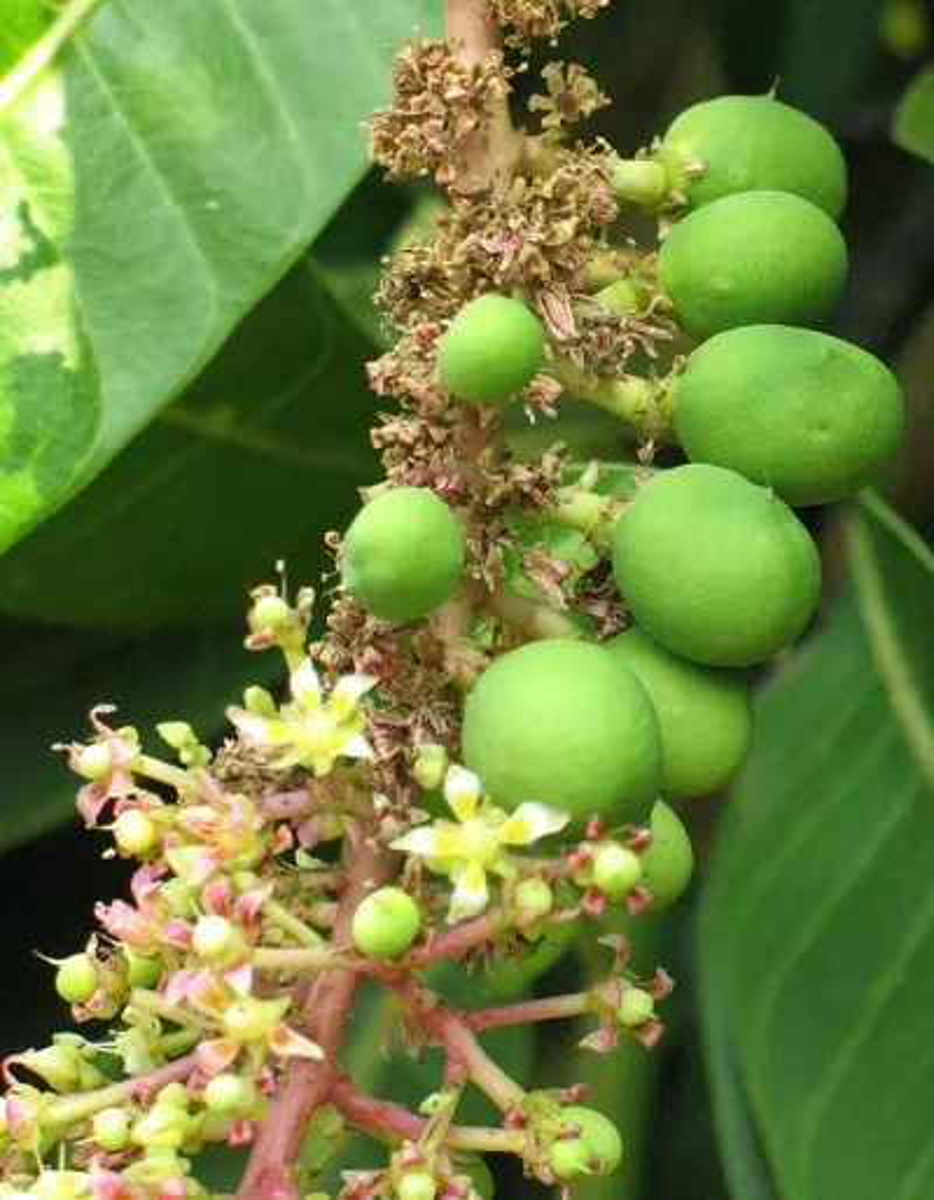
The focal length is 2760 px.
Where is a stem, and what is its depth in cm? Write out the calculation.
Pixel: (328, 1035)
Opposite edges: (267, 1194), (374, 848)
Apparent size = √((374 - 267)² + (1194 - 848)²) = 362 px
Physical size ≈ 1.9 cm
Depth = focal length × physical size / apparent size = 2760 × 1.9 / 362 = 14.5 cm
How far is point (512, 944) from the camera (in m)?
0.143
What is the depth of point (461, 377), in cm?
14.5
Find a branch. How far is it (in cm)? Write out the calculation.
Pixel: (414, 1124)
Opposite edges: (330, 1098), (521, 1152)
Apparent size = √((521 - 330)² + (1152 - 1098)²) = 198 px
Physical size ≈ 1.0 cm
Depth = focal length × physical size / apparent size = 2760 × 1.0 / 198 = 13.9 cm
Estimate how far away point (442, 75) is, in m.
0.157
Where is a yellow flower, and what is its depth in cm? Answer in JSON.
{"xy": [477, 841], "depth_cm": 13.9}
